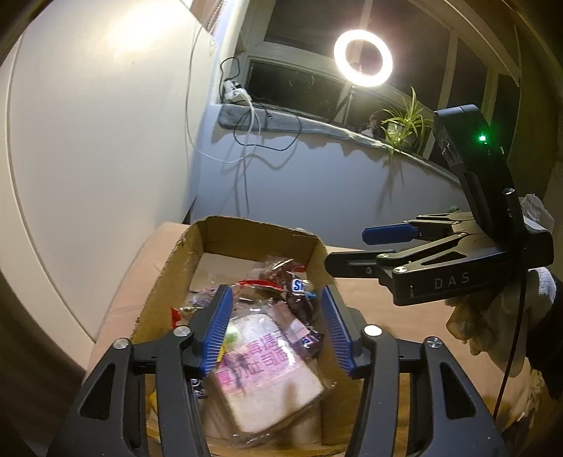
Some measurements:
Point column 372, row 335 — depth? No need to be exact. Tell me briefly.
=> Roughly 7cm from the viewpoint.
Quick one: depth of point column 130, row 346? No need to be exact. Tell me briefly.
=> Its depth is about 6cm.
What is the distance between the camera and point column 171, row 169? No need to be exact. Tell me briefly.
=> Approximately 42cm.
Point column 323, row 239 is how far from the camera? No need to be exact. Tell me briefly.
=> 87cm or so.
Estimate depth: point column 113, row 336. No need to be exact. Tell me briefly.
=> It's 17cm away.
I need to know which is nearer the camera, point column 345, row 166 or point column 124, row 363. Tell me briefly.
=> Point column 124, row 363 is nearer.
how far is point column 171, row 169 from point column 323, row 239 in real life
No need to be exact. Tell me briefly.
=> roughly 64cm
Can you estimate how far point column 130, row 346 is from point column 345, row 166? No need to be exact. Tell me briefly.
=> Approximately 77cm.
